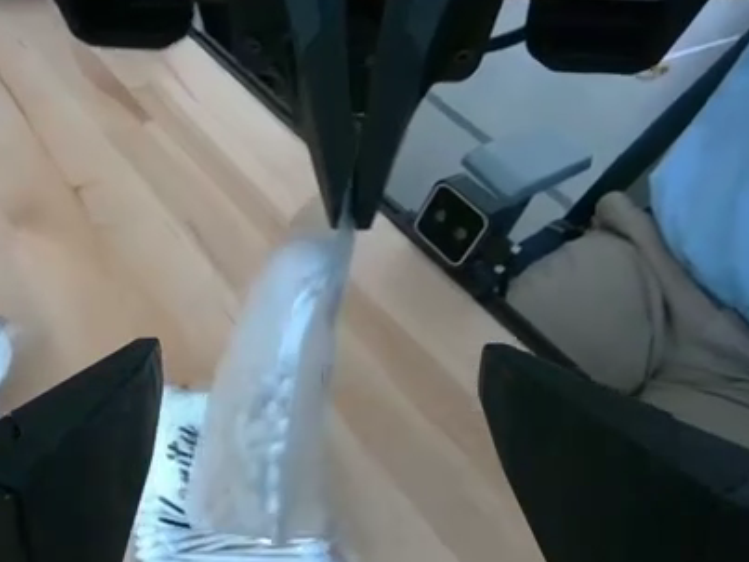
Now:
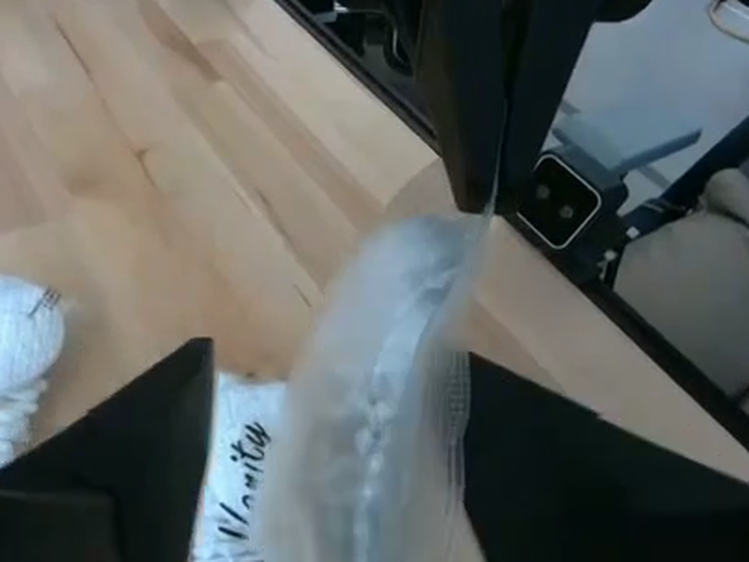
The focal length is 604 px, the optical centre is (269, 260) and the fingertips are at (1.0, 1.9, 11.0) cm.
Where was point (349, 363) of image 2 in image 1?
[259, 351]
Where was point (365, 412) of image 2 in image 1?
[272, 386]
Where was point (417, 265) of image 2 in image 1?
[306, 272]
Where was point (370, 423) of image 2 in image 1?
[277, 394]
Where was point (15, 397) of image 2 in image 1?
out of view
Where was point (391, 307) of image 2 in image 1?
[288, 305]
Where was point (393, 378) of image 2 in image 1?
[291, 358]
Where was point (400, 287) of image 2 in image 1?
[294, 290]
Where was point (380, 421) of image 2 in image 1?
[284, 391]
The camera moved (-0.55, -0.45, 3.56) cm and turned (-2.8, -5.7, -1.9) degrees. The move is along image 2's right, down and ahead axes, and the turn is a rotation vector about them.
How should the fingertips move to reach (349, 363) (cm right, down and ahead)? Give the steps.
In image 1: (259, 351)
Lens distortion: small
Corrected for the turn = (259, 351) rotated by (2.8, 5.7, 1.9) degrees = (317, 322)
Parallax in y = 322 - 363 = -41 px
Pixels from centre = 322 - 260 = 62 px
Depth = (focal length * move down - pixels from centre * move ahead) / parallax = (604 * (-0.45) - 62 * 3.56) / (-41) = (-271.8 - 220.72) / (-41) = -492.52 / (-41) = 12.0 cm
Right of the camera = (x - centre x) * depth / focal length = (349 - 269) * 12.0 / 604 = 1.6 cm
Down from the camera = (y - centre y) * depth / focal length = (363 - 260) * 12.0 / 604 = 2.0 cm
Offset = (right, down, depth) - fingertips = (1.6, 2.0, 12.0) - (1.0, 1.9, 11.0) = (0.6, 0.1, 1.0) cm
Between the fingers? maybe
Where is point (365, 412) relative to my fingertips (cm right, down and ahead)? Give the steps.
In image 1: (272, 386)
Lens distortion: small
Corrected for the turn = (272, 386) rotated by (2.8, 5.7, 1.9) degrees = (328, 357)
Parallax in y = 357 - 412 = -55 px
Pixels from centre = 357 - 260 = 97 px
Depth = (focal length * move down - pixels from centre * move ahead) / parallax = (604 * (-0.45) - 97 * 3.56) / (-55) = (-271.8 - 345.32) / (-55) = -617.12 / (-55) = 11.2 cm
Right of the camera = (x - centre x) * depth / focal length = (365 - 269) * 11.2 / 604 = 1.8 cm
Down from the camera = (y - centre y) * depth / focal length = (412 - 260) * 11.2 / 604 = 2.8 cm
Offset = (right, down, depth) - fingertips = (1.8, 2.8, 11.2) - (1.0, 1.9, 11.0) = (0.8, 0.9, 0.2) cm
Between the fingers? yes
